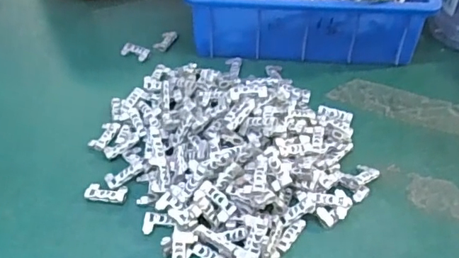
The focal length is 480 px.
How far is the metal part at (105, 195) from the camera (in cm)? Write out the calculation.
Edge pixels: (84, 191), (126, 195)
Real size ≈ 3.2 cm
Apparent size = √((126 - 84)² + (195 - 191)²) = 42 px
Distance from the camera = focal length × real size / apparent size = 480 × 3.2 / 42 = 36.6 cm
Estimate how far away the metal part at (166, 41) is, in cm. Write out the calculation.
Edge pixels: (174, 31), (158, 50)
Real size ≈ 2.7 cm
Apparent size = √((174 - 158)² + (50 - 31)²) = 25 px
Distance from the camera = focal length × real size / apparent size = 480 × 2.7 / 25 = 51.8 cm
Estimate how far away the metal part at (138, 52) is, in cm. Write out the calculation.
Edge pixels: (122, 48), (148, 57)
Real size ≈ 2.9 cm
Apparent size = √((148 - 122)² + (57 - 48)²) = 28 px
Distance from the camera = focal length × real size / apparent size = 480 × 2.9 / 28 = 49.7 cm
